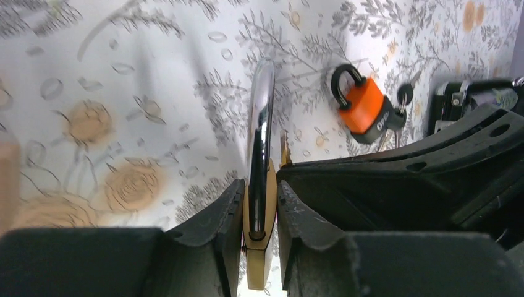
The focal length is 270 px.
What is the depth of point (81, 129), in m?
0.12
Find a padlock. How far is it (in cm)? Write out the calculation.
Position in the image: (366, 111)
Edge pixels: (339, 113), (379, 90)
Size in the image = sqrt((379 - 339)^2 + (113 - 90)^2) = 46 px
Physical size ≈ 4.1 cm
Distance = focal length * physical size / size in the image = 270 * 4.1 / 46 = 24.1 cm
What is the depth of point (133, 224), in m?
0.15
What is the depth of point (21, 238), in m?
0.03
